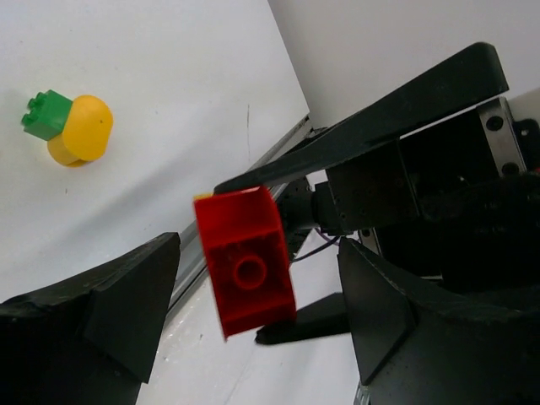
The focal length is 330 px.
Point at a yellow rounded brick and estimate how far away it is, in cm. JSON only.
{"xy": [81, 143], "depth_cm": 28.9}
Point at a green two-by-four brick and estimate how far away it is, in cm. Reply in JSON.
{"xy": [45, 118], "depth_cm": 26.8}
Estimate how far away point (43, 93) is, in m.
0.27
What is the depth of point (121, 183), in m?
0.35
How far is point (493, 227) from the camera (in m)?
0.14
